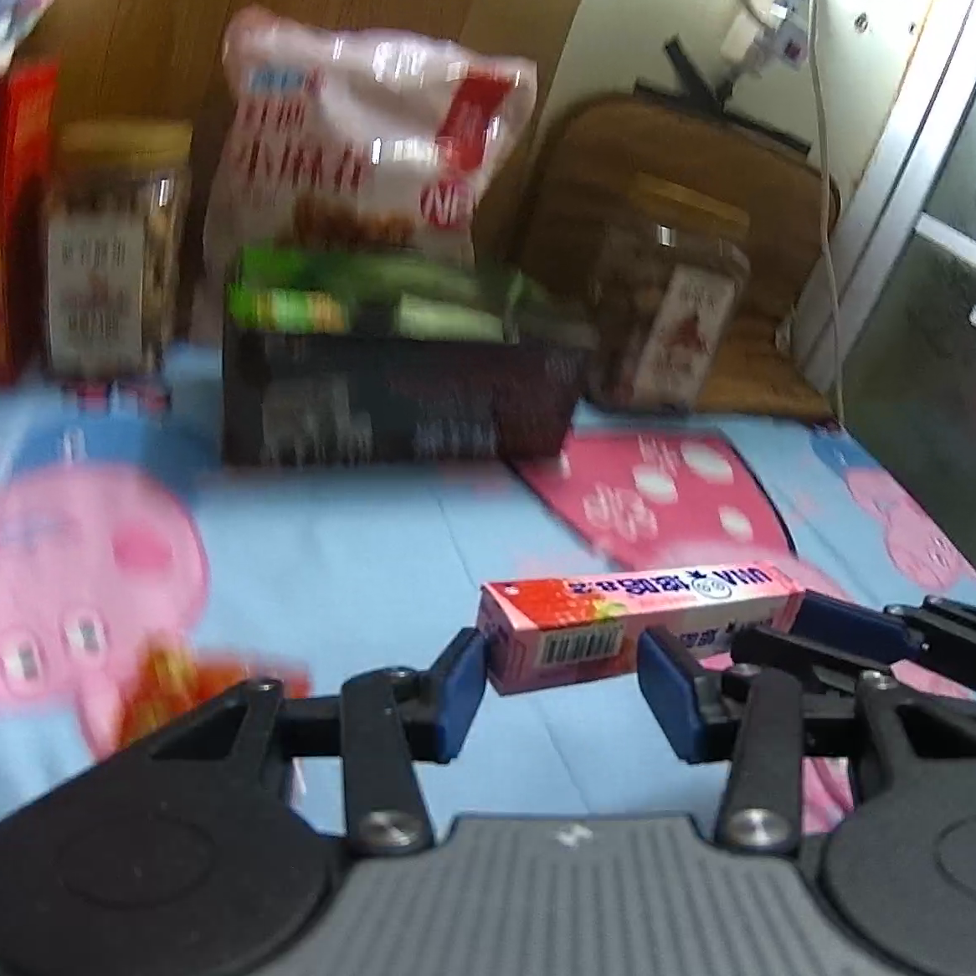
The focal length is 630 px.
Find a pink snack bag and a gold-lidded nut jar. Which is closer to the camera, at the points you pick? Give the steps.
Pink snack bag: pixel (365, 138), depth ≈ 35.0 cm
Gold-lidded nut jar: pixel (672, 267), depth ≈ 41.2 cm
Comparison: 35.0 < 41.2
Closer: pink snack bag
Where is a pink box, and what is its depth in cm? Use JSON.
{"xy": [551, 629], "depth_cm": 14.3}
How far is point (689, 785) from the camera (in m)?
0.23
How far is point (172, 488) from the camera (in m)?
0.26
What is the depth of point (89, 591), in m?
0.20
